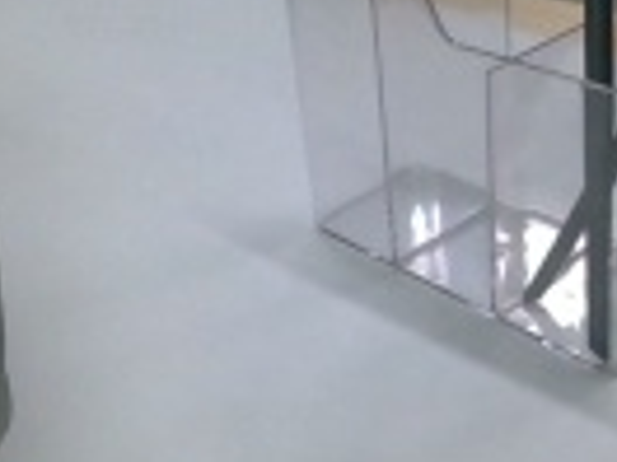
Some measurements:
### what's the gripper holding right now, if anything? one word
Nothing

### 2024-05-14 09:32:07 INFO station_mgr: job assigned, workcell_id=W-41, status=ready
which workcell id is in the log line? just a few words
Workcell W-41

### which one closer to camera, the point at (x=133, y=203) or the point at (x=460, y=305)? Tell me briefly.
the point at (x=460, y=305)

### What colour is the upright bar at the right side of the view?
It's dark grey.

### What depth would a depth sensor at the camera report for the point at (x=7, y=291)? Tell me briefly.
The point at (x=7, y=291) sits about 34.8 centimetres away.

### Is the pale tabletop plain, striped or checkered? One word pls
Plain

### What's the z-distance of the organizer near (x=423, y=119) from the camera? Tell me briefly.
Close to 28.6 centimetres.

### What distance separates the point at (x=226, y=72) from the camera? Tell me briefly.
The camera is 49.1 centimetres from the point at (x=226, y=72).

